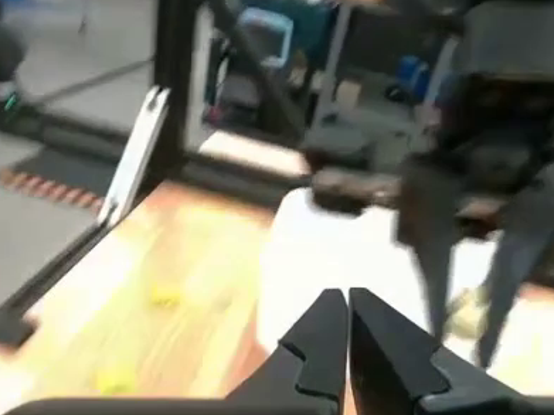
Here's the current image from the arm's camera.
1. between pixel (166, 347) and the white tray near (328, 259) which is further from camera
The white tray near (328, 259)
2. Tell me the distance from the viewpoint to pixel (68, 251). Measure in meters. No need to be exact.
Approx. 0.42 m
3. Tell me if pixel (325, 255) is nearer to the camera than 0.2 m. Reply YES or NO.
NO
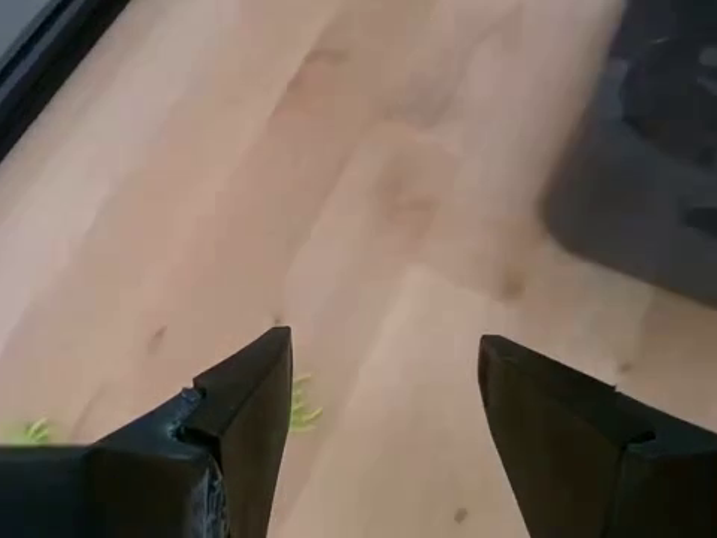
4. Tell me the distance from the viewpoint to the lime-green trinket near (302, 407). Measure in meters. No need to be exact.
Approx. 0.19 m
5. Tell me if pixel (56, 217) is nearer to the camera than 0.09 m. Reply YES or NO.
NO
